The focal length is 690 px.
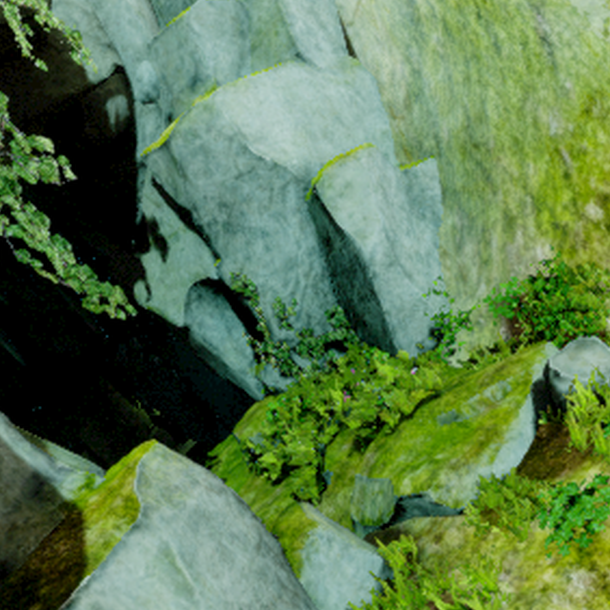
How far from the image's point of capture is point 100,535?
3973mm

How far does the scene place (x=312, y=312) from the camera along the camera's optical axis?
10.9 m

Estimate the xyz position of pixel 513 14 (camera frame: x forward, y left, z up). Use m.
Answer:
(9.59, -2.67, 3.55)

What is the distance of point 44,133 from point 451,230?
590 centimetres

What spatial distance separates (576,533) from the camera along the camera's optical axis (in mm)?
5028

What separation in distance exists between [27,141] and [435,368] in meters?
4.67

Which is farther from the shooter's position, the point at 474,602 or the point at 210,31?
the point at 210,31

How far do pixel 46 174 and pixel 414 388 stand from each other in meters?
4.36

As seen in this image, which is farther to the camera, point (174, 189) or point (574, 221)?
point (174, 189)

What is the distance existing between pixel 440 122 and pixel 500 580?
23.0ft

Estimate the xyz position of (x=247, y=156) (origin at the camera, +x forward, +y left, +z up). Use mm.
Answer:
(10058, 762, 1898)

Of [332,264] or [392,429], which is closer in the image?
[392,429]

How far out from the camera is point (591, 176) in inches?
351

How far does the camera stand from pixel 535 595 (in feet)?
15.3

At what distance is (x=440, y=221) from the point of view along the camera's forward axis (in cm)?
1040

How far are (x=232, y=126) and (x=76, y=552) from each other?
714 cm

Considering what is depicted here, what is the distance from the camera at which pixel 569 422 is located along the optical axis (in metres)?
5.62

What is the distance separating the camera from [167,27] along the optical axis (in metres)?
10.7

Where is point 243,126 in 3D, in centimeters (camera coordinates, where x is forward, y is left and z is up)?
(1003, 81, 227)

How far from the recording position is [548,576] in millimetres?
4777

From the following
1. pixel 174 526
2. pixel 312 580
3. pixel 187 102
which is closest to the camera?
pixel 174 526

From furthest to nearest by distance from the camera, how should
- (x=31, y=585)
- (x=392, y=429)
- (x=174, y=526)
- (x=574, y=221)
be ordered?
(x=574, y=221), (x=392, y=429), (x=174, y=526), (x=31, y=585)

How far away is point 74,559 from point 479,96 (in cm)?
814
